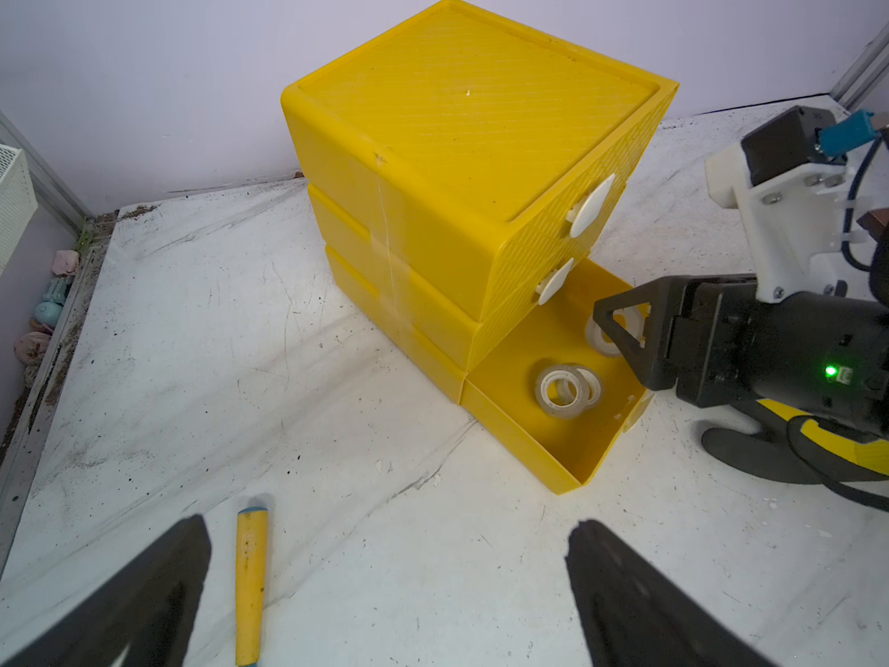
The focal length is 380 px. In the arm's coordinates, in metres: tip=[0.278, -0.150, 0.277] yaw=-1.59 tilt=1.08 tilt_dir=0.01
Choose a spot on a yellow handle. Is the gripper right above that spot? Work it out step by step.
Yellow handle: at (252, 582)
Going straight down, the gripper lands at: (410, 586)
Offset right in the image ≈ -0.126 m
Offset up in the image ≈ 0.002 m
Image right, in the arm's axes = (cos(yaw), sin(yaw)) = (cos(-1.59), sin(-1.59)) = (-0.019, -1.000)
Image up, in the arm's axes = (-sin(yaw), cos(yaw)) = (1.000, -0.019)
Move = offset right × image right + offset up × image up = -0.126 × (-0.019, -1.000) + 0.002 × (1.000, -0.019) = (0.004, 0.126) m
Goal = tip + move = (0.278, -0.150) + (0.004, 0.126) = (0.282, -0.024) m
Length of the move = √(0.004² + 0.126²) = 0.126 m
Lined up (within 0.02 m)? 0.126 ≥ 0.02, so no
